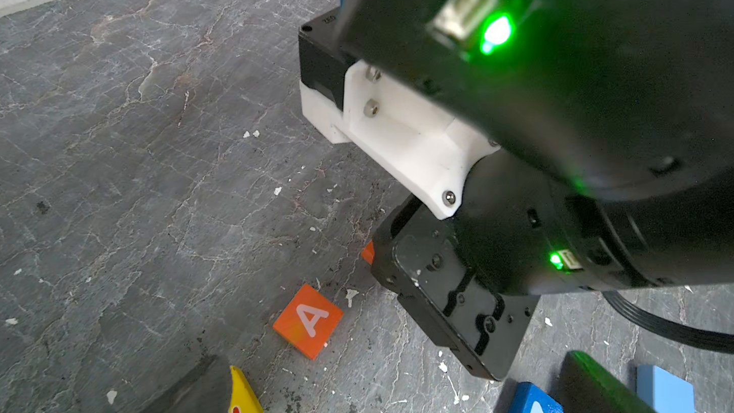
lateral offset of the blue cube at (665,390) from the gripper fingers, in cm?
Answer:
17.5 centimeters right
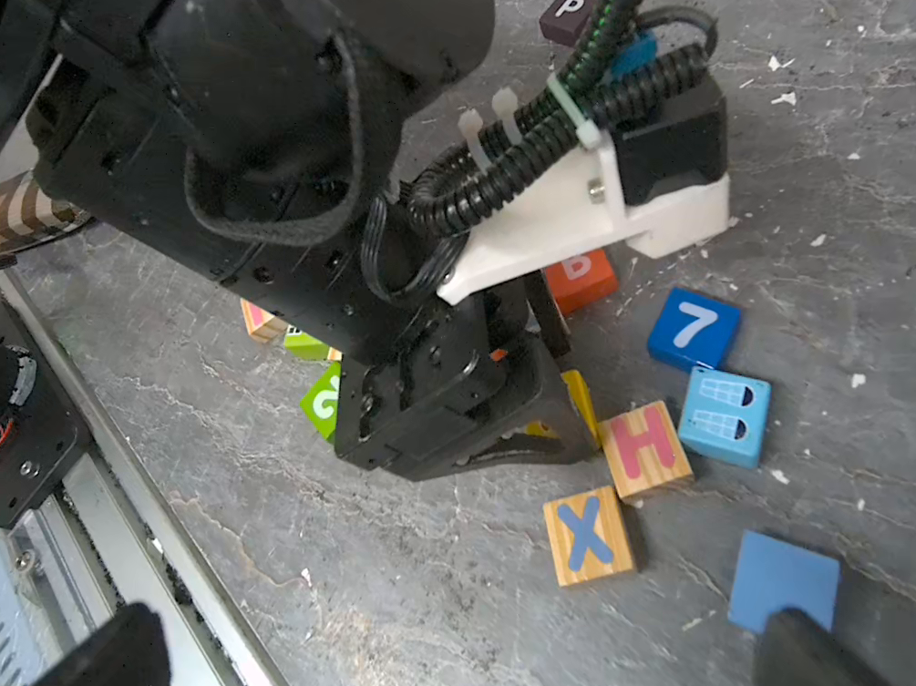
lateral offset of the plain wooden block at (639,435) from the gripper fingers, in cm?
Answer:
6.7 centimeters right
